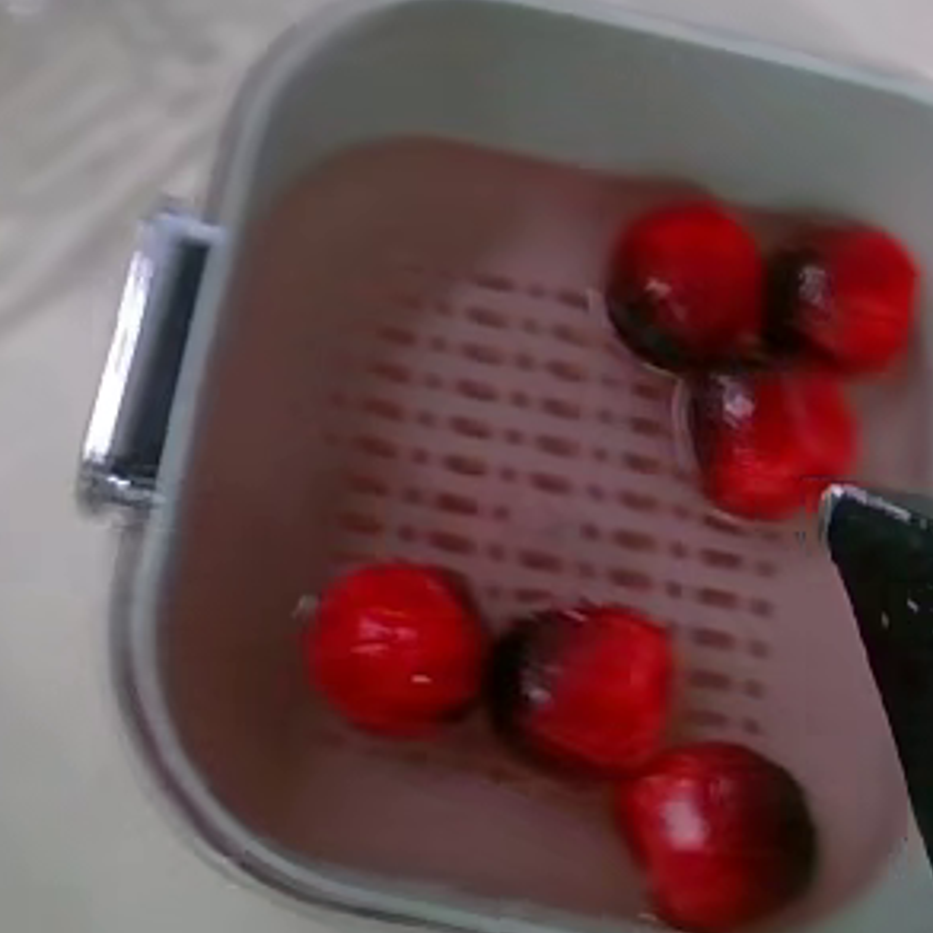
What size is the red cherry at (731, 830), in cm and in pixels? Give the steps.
Actual span ≈ 3.0 cm
Edge pixels: (643, 866), (802, 801)
Span in the image = sqrt((802 - 643)^2 + (866 - 801)^2) = 172 px
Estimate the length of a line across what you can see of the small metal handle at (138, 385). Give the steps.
Actual span ≈ 4.3 cm
Edge pixels: (108, 506), (181, 216)
Span in the image = sqrt((181 - 108)^2 + (506 - 216)^2) = 299 px
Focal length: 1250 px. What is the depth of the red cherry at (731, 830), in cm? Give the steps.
Distance from the camera = focal length * actual span / span in the image = 1250 * 3.0 / 172 = 21.8 cm
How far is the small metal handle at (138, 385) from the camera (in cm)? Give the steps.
Distance from the camera = focal length * actual span / span in the image = 1250 * 4.3 / 299 = 18.0 cm
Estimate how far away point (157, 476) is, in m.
0.176
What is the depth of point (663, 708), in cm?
22.7
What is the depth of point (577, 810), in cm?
22.4
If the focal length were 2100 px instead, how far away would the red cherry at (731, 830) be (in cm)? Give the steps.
Distance from the camera = focal length * actual span / span in the image = 2100 * 3.0 / 172 = 36.6 cm
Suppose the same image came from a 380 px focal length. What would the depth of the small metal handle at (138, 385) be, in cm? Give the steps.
Distance from the camera = focal length * actual span / span in the image = 380 * 4.3 / 299 = 5.5 cm
